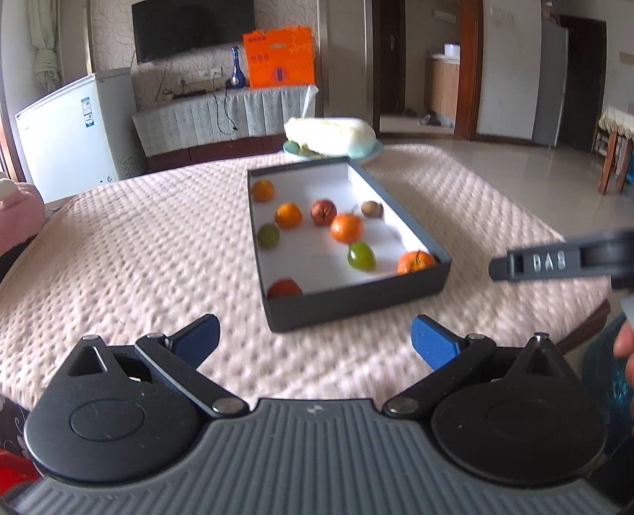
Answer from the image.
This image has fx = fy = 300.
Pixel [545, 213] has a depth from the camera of 1.4 metres.
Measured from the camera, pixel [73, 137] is 1.3 metres away.
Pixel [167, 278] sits 0.3 metres from the camera.
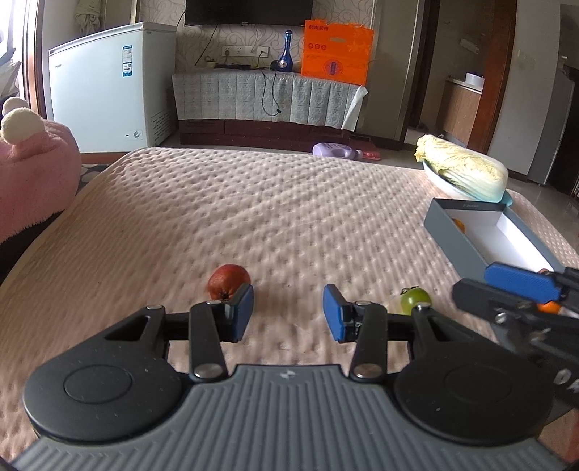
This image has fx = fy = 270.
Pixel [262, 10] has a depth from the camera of 1.4 metres.
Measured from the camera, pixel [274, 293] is 0.2 metres away.
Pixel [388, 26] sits 1.5 metres from the camera.
